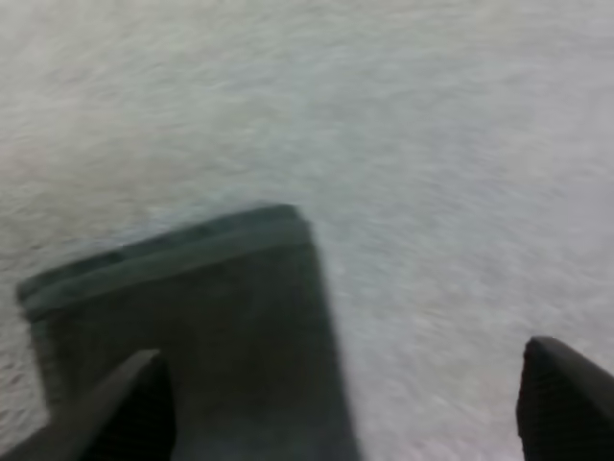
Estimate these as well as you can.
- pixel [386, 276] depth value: 309 millimetres.
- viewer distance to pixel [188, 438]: 269 millimetres.
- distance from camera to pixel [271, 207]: 290 millimetres.
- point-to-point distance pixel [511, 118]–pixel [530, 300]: 101 millimetres.
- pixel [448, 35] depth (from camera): 335 millimetres.
